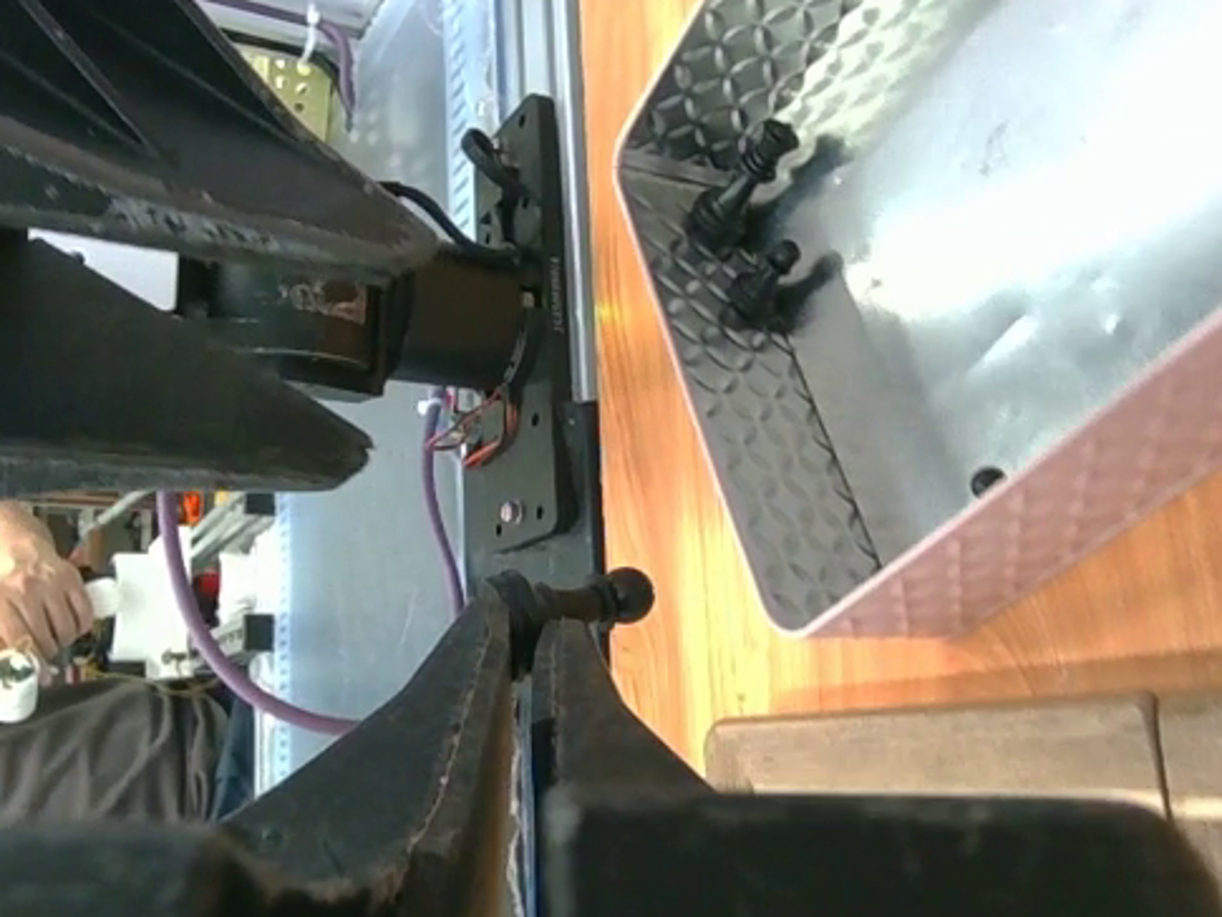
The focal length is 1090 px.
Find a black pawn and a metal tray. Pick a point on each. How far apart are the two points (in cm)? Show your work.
Black pawn: pixel (719, 210), depth ≈ 33.4 cm
Metal tray: pixel (1200, 129), depth ≈ 21.7 cm
Gap in the image plane ≈ 8.3 cm
Depth gap = 33.4 - 21.7 = 11.7 cm
Straight-line distance = sqrt(gap in the image plane^2 + depth gap^2) = sqrt(8.3^2 + 11.7^2) = 14.3 cm
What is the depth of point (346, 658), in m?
0.701
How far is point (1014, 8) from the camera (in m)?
0.261
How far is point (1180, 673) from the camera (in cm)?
21.8
